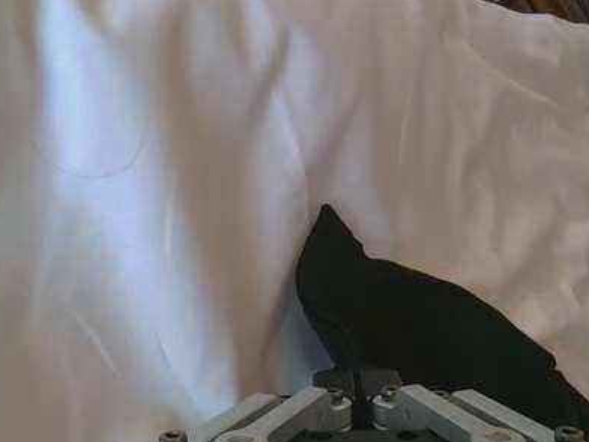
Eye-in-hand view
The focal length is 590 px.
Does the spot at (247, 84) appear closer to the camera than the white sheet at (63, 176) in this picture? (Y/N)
N
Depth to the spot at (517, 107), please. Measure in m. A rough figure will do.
0.53 meters
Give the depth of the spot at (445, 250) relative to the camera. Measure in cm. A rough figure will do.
33 centimeters
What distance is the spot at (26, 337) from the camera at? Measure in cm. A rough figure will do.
15 centimeters
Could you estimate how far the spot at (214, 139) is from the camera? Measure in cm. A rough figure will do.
22 centimeters
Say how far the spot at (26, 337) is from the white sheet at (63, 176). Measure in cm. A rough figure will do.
5 centimeters
